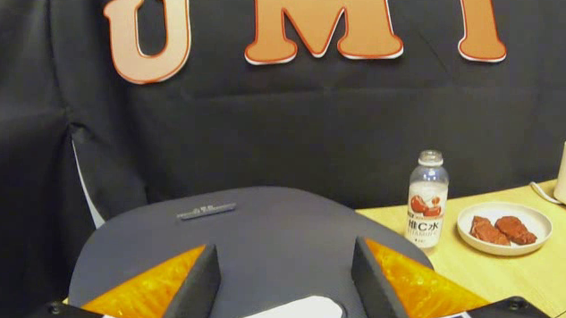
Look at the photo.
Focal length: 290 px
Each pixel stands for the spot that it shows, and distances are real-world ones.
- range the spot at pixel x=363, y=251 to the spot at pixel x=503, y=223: 49.5 cm
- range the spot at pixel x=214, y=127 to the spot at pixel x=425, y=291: 63.1 cm
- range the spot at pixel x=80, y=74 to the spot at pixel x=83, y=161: 32.6 cm
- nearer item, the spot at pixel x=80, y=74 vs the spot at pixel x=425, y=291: The spot at pixel x=425, y=291
